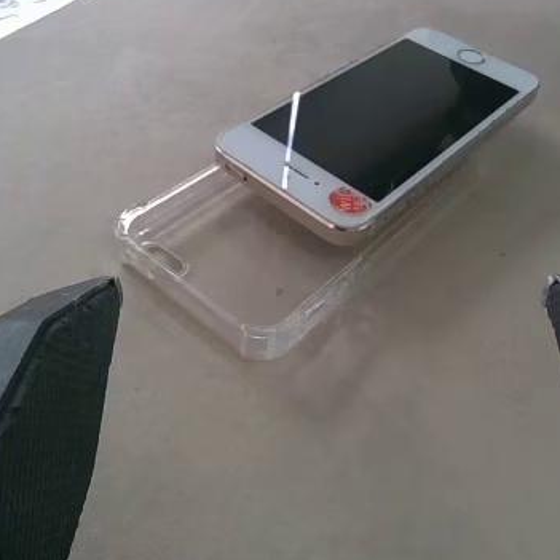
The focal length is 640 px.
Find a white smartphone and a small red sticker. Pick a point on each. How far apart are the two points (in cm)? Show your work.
White smartphone: at (348, 152), depth ≈ 18.9 cm
Small red sticker: at (345, 200), depth ≈ 17.4 cm
Difference across the image ≈ 1.6 cm
Depth difference = 18.9 − 17.4 = 1.5 cm
Distance = √(difference across the image² + depth difference²) = √(1.6² + 1.5²) = 2.2 cm
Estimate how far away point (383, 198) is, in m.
0.176
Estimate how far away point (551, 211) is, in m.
0.201
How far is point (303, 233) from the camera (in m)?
0.185
